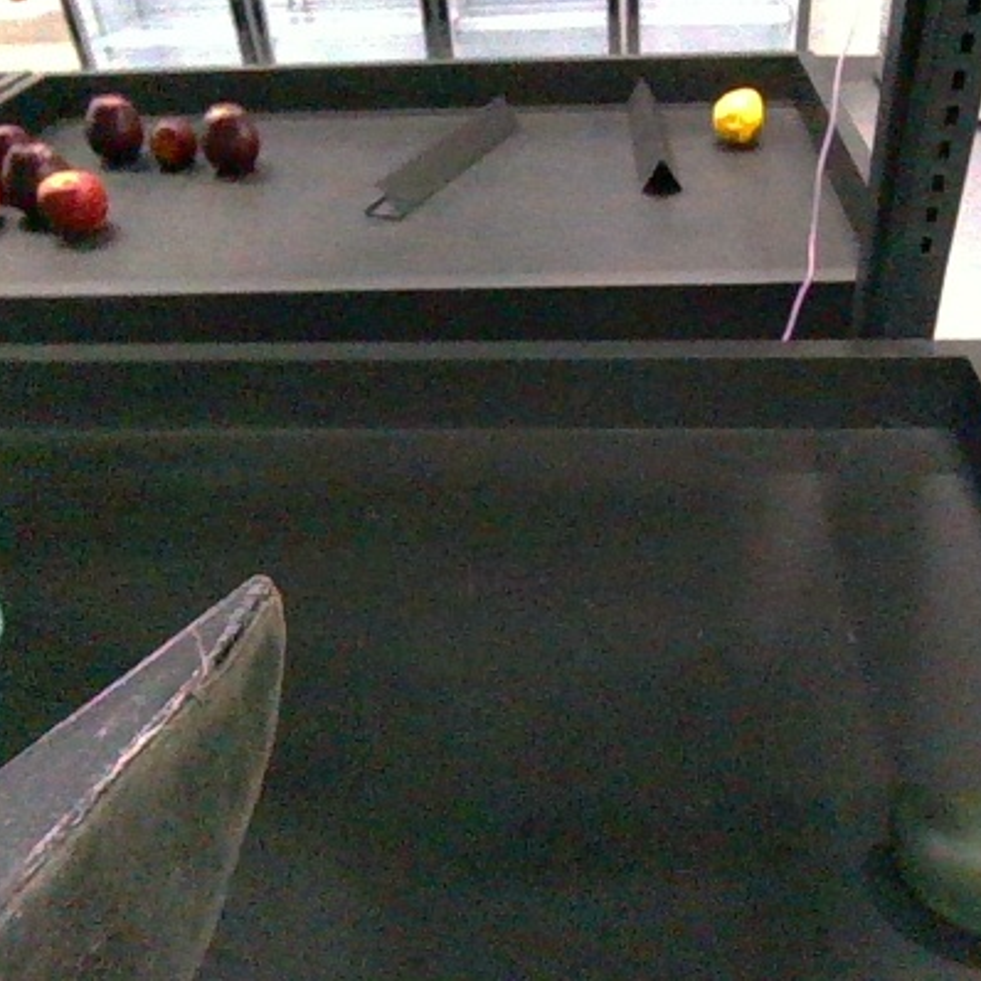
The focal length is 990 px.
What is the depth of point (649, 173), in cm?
121.6
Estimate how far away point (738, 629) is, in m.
0.630
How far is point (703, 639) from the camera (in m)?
0.625
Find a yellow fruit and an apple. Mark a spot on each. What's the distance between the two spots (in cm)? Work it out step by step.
Yellow fruit: at (738, 112), depth ≈ 131.6 cm
Apple: at (114, 129), depth ≈ 134.4 cm
Gap in the image plane ≈ 85.5 cm
Depth gap = 134.4 - 131.6 = 2.8 cm
Total distance = sqrt(gap in the image plane^2 + depth gap^2) = sqrt(85.5^2 + 2.8^2) = 85.5 cm
